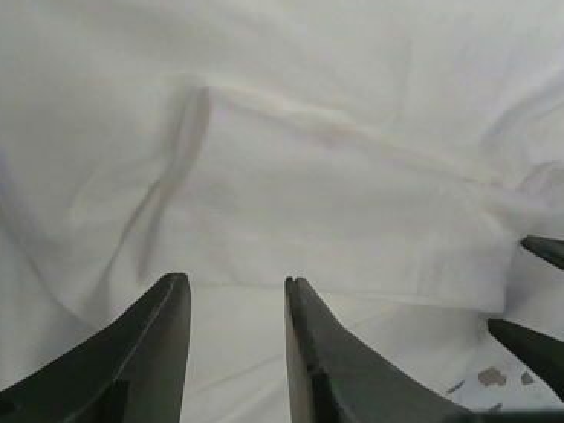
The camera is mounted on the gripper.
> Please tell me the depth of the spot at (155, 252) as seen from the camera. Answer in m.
0.209
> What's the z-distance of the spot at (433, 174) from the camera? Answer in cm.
27.4
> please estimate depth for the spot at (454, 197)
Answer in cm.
28.5
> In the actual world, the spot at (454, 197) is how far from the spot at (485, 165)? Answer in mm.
30
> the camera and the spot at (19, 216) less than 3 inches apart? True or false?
false
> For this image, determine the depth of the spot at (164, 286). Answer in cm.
13.2
